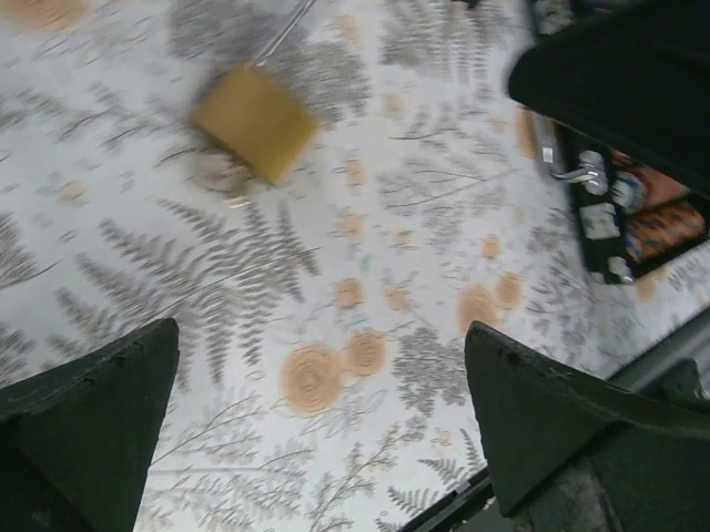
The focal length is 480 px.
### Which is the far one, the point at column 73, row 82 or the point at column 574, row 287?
The point at column 574, row 287

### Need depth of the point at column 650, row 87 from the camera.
0.116 m

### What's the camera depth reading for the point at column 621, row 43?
0.118 m

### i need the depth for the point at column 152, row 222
0.231 m

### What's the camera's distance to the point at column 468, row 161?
0.371 m

